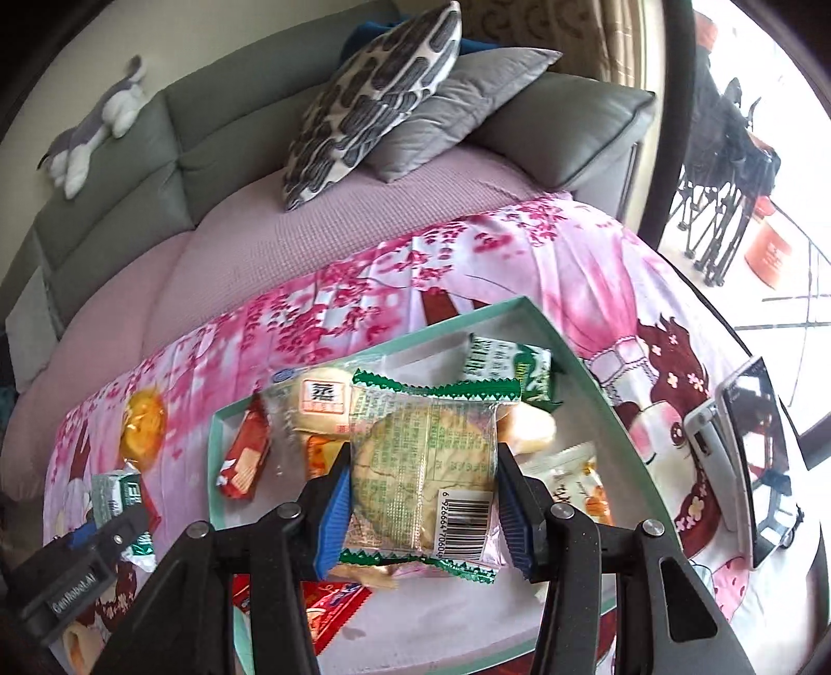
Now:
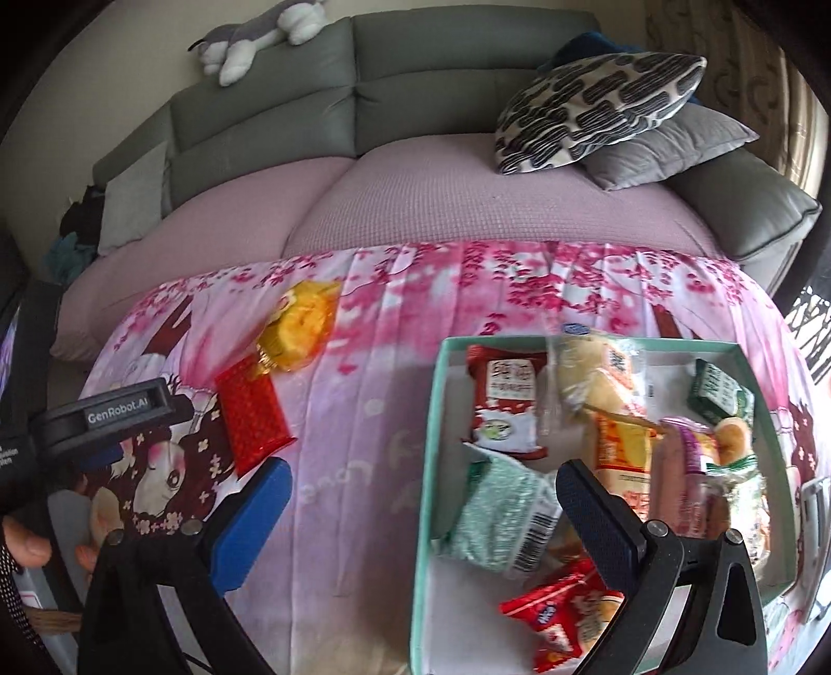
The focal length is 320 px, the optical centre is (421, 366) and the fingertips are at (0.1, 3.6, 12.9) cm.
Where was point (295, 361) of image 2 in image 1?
[147, 459]
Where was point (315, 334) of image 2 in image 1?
[152, 433]
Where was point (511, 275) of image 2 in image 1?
[282, 321]
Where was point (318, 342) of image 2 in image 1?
[158, 438]
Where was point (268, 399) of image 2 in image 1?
[141, 492]
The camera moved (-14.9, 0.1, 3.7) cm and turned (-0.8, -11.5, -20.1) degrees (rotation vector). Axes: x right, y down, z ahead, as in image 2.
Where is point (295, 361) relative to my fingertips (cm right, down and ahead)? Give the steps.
In image 1: (147, 459)
Lens distortion: too large to triangulate
Estimated depth ≈ 24.1 cm
Right of the camera ≈ -10.1 cm
Down from the camera ≈ -0.4 cm
Offset = (right, down, depth) - fingertips = (-10.1, -0.4, 24.1) - (0.1, 3.6, 12.9) = (-10.2, -4.0, 11.2) cm
Is that point where the fingertips would close? no
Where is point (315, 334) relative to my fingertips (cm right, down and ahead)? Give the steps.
In image 1: (152, 433)
Lens distortion: too large to triangulate
Estimated depth ≈ 26.1 cm
Right of the camera ≈ -9.0 cm
Down from the camera ≈ -2.7 cm
Offset = (right, down, depth) - fingertips = (-9.0, -2.7, 26.1) - (0.1, 3.6, 12.9) = (-9.1, -6.3, 13.2) cm
Is that point where the fingertips would close? no
